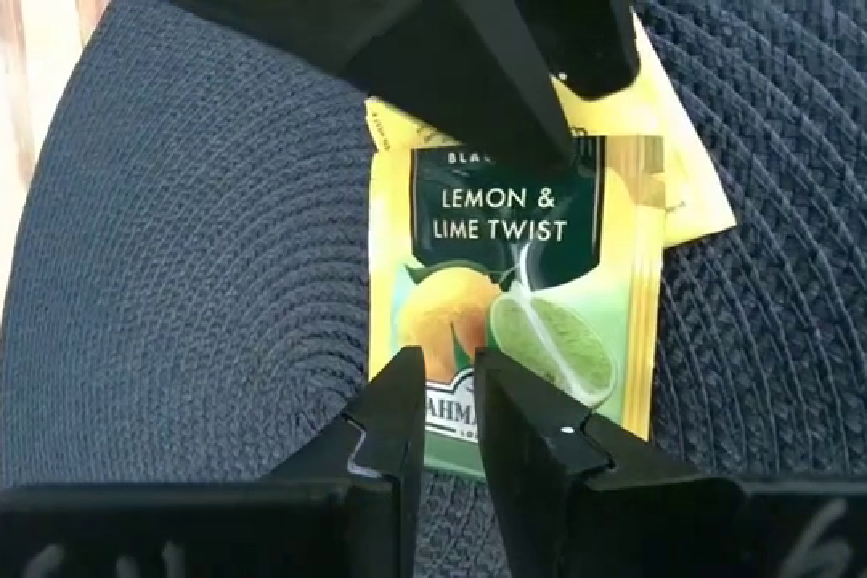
Relative to my gripper, is the lemon-lime tea packet at pixel column 516, row 297 on the left or the right?
Right
What's the distance from my viewpoint to the lemon-lime tea packet at pixel column 516, row 297? Give it in metres. Round it.
0.10 meters
